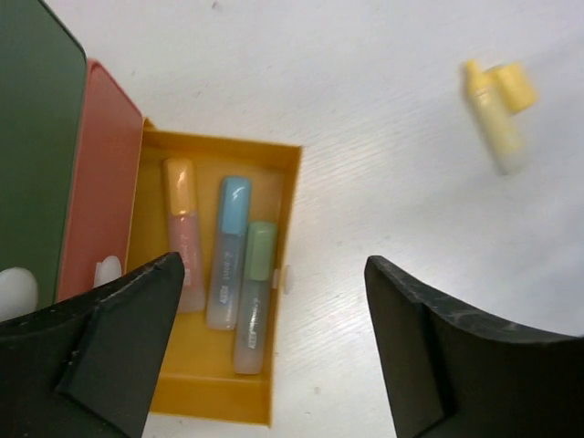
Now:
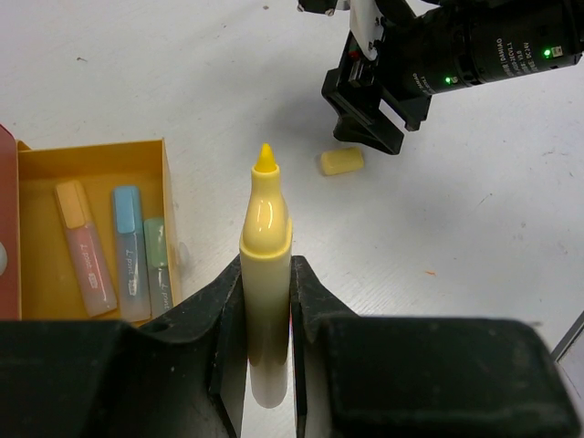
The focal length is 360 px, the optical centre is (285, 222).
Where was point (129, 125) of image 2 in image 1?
[254, 101]
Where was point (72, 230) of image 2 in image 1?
[175, 217]
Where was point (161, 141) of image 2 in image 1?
[296, 149]
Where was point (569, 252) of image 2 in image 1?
out of view
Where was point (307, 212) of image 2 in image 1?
[426, 251]
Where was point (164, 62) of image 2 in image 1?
[309, 29]
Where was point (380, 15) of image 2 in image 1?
out of view
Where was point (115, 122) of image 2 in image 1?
[239, 94]
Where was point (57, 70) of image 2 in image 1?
[189, 15]
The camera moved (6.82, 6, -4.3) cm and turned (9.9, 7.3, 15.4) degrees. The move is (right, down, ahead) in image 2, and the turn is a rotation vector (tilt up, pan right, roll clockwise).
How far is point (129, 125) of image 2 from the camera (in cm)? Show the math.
In image 1: (254, 101)
Lens distortion: small
Without the rotation = (254, 101) rotated by (-9.9, -7.3, -15.4) degrees = (187, 183)
Disparity in x = 187 - 129 = 58 px
Pixels from centre = 187 - 285 = -98 px
Depth = (focal length * move right - pixels from centre * move ahead) / disparity = (360 * 6.82 - (-98) * (-4.3)) / 58 = (2455.2 - 421.4) / 58 = 2033.8 / 58 = 35.1 cm
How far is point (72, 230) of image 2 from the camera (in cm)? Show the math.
In image 1: (175, 217)
Lens distortion: small
Without the rotation = (175, 217) rotated by (-9.9, -7.3, -15.4) degrees = (132, 318)
Disparity in y = 318 - 230 = 88 px
Pixels from centre = 318 - 222 = 96 px
Depth = (focal length * move down - pixels from centre * move ahead) / disparity = (360 * 6 - 96 * (-4.3)) / 88 = (2160 - (-412.8)) / 88 = 2572.8 / 88 = 29.2 cm
